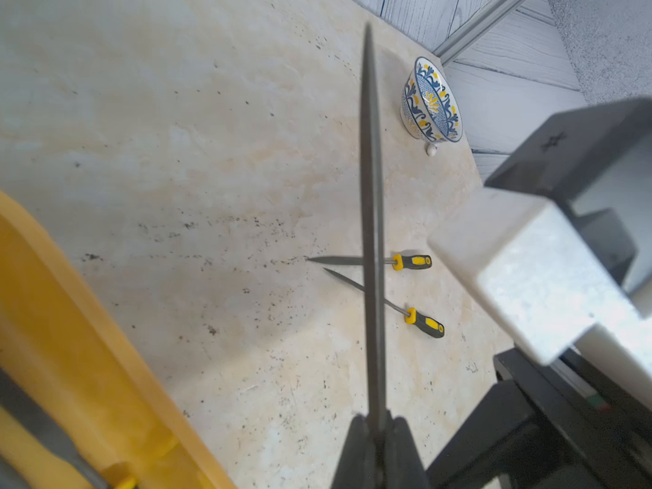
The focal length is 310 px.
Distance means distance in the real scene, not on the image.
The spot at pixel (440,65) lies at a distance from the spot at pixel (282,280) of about 64.6 centimeters.
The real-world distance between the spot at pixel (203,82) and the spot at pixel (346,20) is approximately 29.0 centimeters.
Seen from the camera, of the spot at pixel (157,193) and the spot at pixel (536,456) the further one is the spot at pixel (157,193).
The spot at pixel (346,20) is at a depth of 44.4 centimeters.
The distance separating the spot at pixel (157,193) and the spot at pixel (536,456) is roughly 22.9 centimeters.
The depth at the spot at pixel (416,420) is 30.2 centimeters.
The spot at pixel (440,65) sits 66.3 centimeters from the camera.
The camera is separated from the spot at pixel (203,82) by 25.8 centimeters.
